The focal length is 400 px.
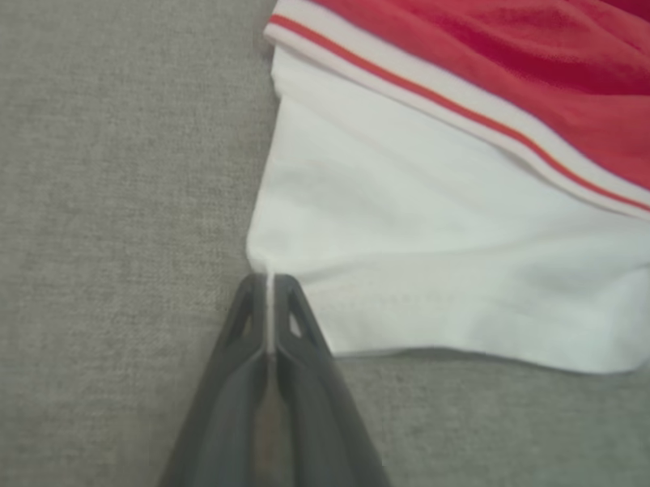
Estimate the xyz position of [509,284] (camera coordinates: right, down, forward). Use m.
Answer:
(0.047, 0.011, 0.108)

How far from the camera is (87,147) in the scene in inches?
3.99

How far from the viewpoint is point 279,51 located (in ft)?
0.441

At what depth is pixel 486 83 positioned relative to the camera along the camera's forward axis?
0.467 ft

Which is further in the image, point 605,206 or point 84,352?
point 605,206

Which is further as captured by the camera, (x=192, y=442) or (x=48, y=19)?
(x=48, y=19)

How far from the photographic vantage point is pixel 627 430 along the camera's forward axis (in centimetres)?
11.0

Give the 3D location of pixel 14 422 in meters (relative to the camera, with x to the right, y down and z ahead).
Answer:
(-0.061, 0.035, 0.068)

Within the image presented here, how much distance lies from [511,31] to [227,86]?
0.109 m

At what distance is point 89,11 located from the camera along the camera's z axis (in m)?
0.132

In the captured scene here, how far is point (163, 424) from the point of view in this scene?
7.6 cm

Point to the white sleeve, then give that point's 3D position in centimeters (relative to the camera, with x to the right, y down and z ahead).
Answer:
(448, 247), at (3.3, 0.1, 11.2)

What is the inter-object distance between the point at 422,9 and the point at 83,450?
17.1 centimetres

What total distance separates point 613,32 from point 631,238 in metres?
0.101

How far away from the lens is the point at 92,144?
4.03 inches

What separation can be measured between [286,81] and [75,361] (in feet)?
0.334

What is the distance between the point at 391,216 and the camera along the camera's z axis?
0.111 m

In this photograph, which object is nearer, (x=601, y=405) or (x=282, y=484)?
(x=282, y=484)
